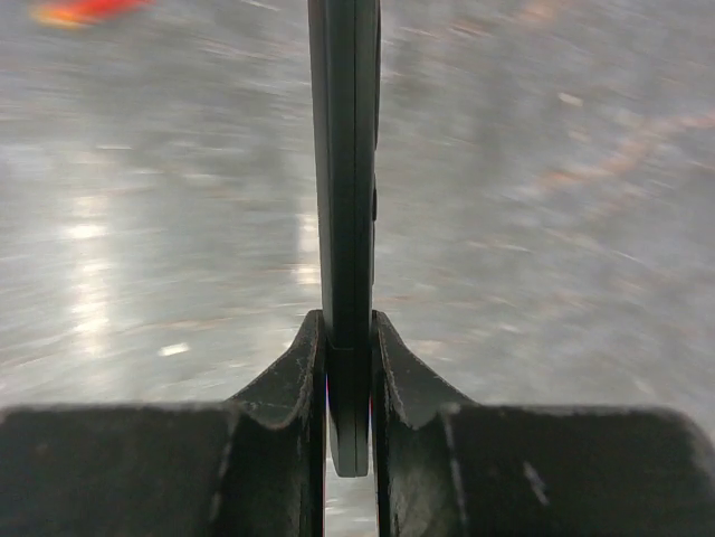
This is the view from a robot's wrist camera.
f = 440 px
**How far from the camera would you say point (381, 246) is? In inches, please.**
10.7 inches

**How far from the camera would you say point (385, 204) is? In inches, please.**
10.4 inches

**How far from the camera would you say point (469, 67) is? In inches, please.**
10.2 inches

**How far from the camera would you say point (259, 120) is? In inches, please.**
9.3 inches

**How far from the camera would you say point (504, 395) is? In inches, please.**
12.6 inches

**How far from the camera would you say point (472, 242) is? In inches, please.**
11.2 inches

